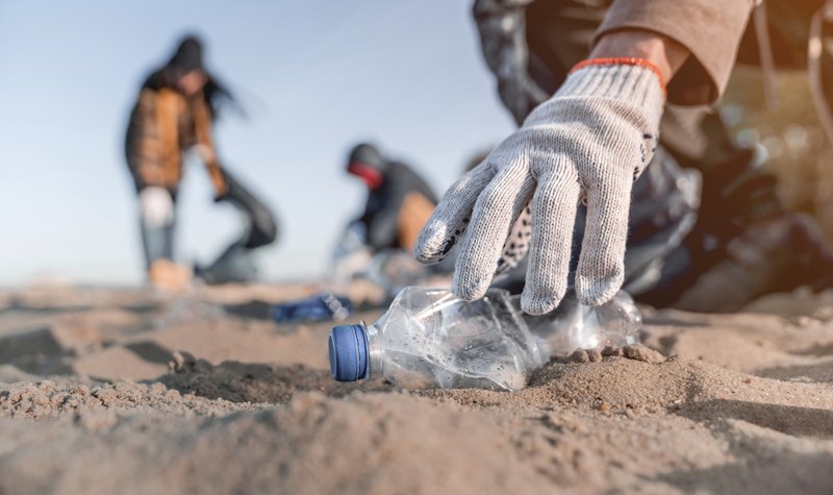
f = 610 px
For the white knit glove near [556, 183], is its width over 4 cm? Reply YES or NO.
YES
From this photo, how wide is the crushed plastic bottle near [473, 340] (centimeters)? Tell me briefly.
Something like 5.6 cm.
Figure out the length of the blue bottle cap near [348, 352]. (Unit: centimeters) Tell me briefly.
3.1 cm end to end.
